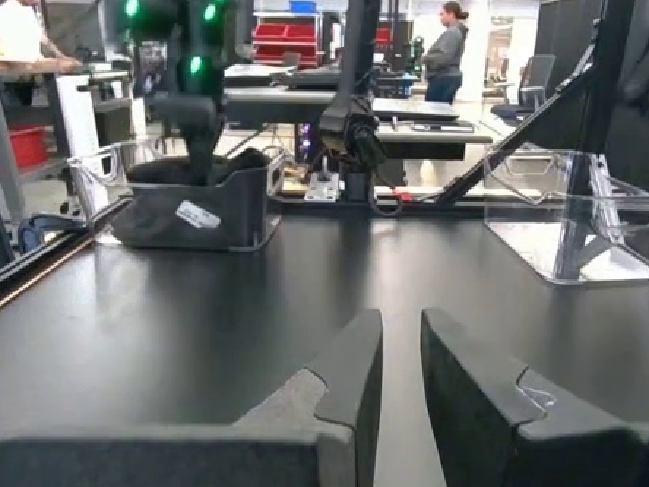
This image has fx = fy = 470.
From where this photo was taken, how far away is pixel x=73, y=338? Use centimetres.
45.5 centimetres
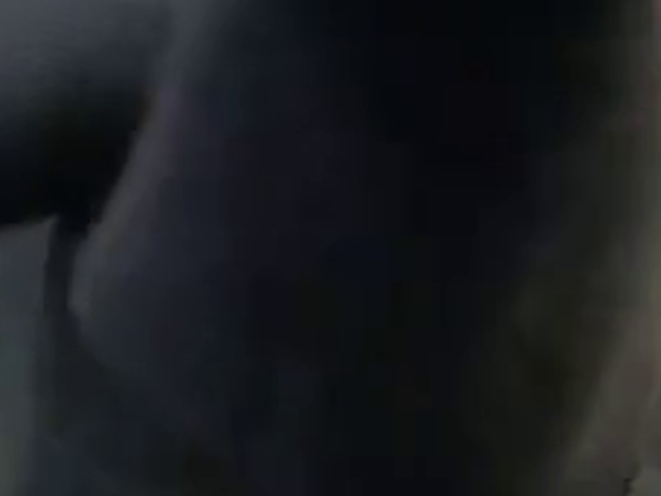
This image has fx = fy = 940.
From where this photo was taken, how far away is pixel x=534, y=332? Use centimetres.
6.2 centimetres
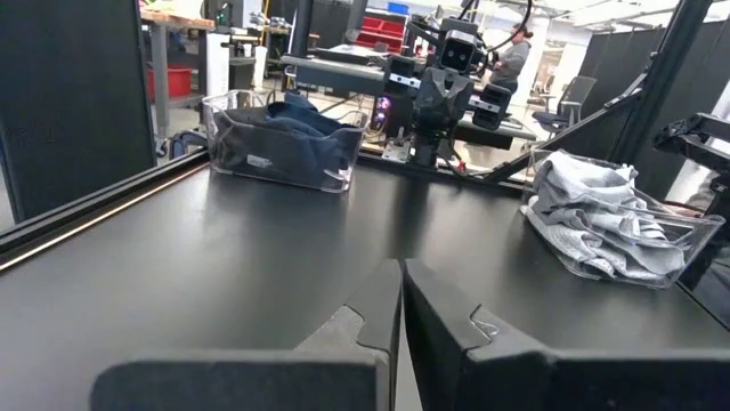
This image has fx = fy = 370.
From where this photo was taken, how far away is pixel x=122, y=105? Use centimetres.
177.4 centimetres
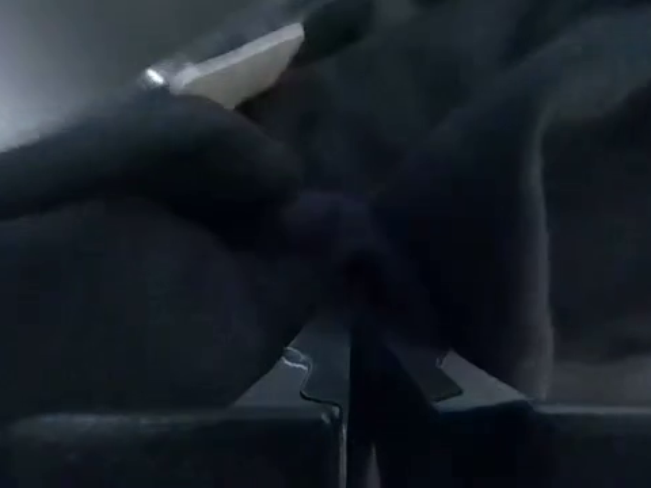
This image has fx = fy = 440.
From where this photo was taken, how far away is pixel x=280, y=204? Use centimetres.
12.6 centimetres
